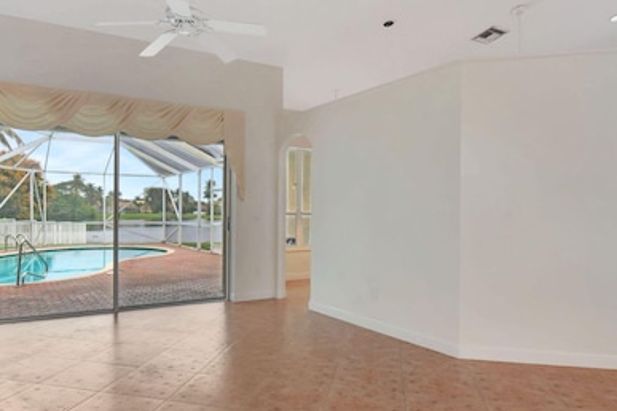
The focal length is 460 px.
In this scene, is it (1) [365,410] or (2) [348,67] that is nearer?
(1) [365,410]

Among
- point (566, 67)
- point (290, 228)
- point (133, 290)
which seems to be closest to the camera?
point (566, 67)

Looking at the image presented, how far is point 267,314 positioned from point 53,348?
228 cm

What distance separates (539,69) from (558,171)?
823 mm

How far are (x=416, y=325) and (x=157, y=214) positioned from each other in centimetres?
515

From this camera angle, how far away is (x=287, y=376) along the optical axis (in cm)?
336

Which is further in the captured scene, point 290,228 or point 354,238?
point 290,228

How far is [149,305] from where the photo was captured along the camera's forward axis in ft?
18.4

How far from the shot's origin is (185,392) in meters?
3.01

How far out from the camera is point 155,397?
292 centimetres

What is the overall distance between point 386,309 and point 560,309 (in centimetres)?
148

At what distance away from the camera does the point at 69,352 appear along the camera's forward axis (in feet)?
12.4

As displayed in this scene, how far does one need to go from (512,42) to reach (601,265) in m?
3.91

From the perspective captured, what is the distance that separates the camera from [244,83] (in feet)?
20.0

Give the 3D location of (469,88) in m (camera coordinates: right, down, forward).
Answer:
(1.31, -0.97, 3.91)

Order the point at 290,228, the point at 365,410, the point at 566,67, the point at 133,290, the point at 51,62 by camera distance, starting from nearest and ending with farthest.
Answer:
the point at 365,410
the point at 566,67
the point at 51,62
the point at 133,290
the point at 290,228

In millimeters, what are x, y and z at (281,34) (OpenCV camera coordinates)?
(-339, -2044, 5504)

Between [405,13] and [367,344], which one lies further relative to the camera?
[405,13]

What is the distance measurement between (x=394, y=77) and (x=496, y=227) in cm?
420

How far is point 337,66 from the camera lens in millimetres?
6786

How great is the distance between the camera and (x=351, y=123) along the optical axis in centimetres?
505

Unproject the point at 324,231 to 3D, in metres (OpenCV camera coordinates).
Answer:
(0.17, 0.31, 5.41)

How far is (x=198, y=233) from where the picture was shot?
8618mm
